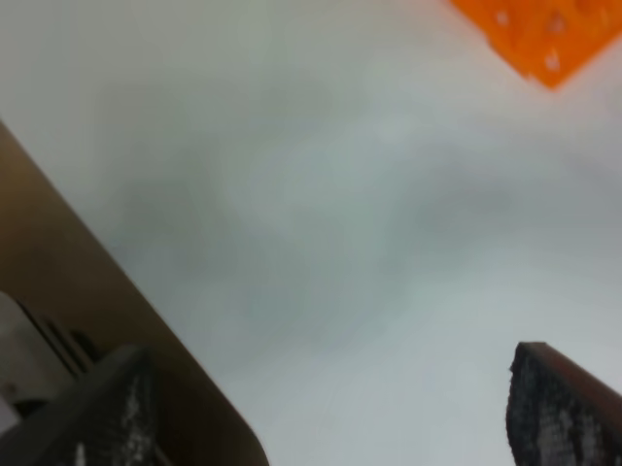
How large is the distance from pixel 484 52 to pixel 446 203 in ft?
0.289

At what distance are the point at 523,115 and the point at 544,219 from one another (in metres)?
0.056

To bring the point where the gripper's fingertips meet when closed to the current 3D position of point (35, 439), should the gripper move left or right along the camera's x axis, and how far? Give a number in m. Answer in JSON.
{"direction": "left", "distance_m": 0.043}

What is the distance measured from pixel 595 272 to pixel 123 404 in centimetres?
23.7

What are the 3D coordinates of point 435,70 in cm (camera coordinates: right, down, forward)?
(6.6, -8.7, 30.8)

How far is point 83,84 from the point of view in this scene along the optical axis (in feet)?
0.981

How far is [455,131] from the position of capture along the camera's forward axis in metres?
0.297

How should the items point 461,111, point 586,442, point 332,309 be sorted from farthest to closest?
1. point 461,111
2. point 332,309
3. point 586,442

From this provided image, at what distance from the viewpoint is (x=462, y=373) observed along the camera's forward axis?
0.262 m

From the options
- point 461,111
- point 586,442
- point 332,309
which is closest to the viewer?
point 586,442

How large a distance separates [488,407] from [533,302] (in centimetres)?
5.2

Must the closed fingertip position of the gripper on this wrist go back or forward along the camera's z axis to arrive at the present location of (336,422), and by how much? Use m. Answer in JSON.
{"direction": "forward", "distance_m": 0.136}

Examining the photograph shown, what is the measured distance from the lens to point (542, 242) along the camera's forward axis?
0.918 ft

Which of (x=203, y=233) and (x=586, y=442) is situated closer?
(x=586, y=442)

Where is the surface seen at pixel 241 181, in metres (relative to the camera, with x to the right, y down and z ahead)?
(-0.033, -0.027, 0.287)

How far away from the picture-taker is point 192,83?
0.303 meters

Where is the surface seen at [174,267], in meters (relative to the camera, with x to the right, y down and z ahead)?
(-0.062, 0.014, 0.272)

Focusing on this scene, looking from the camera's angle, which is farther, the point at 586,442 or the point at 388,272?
the point at 388,272

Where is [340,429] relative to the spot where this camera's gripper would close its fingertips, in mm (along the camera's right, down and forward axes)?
(9, 53, 135)

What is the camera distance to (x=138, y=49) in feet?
1.010

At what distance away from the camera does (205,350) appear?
26.2 cm

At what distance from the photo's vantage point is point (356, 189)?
0.287m

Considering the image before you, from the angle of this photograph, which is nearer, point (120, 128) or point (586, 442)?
point (586, 442)

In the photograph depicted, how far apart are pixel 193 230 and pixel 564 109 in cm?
19.6

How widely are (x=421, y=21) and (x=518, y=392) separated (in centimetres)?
24.7

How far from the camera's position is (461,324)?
0.881ft

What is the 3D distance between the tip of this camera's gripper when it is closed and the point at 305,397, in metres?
0.144
